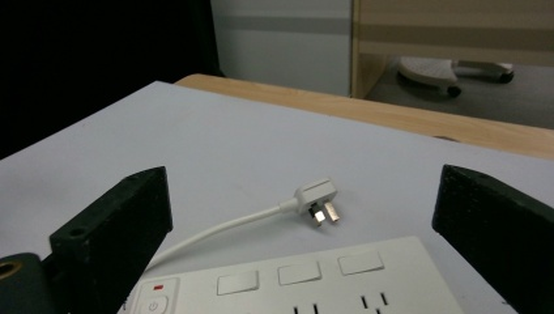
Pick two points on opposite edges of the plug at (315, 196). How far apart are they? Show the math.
Actual span ≈ 3.5 cm
Endpoints: (312, 182), (322, 222)
Apparent span = √((322 − 312)² + (222 − 182)²) = 41 px
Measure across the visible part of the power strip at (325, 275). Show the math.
Actual span ≈ 18.6 cm
Endpoints: (173, 275), (439, 275)
Apparent span = 439 − 173 = 266 px
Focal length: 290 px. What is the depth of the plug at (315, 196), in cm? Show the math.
Distance = focal length × actual span / apparent span = 290 × 3.5 / 41 = 24.8 cm
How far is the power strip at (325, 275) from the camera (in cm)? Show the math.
Distance = focal length × actual span / apparent span = 290 × 18.6 / 266 = 20.3 cm
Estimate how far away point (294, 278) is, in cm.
19.6
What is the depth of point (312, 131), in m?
0.380
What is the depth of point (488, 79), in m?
1.579
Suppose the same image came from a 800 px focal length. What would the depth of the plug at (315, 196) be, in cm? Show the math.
Distance = focal length × actual span / apparent span = 800 × 3.5 / 41 = 68.3 cm
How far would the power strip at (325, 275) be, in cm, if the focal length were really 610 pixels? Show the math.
Distance = focal length × actual span / apparent span = 610 × 18.6 / 266 = 42.7 cm
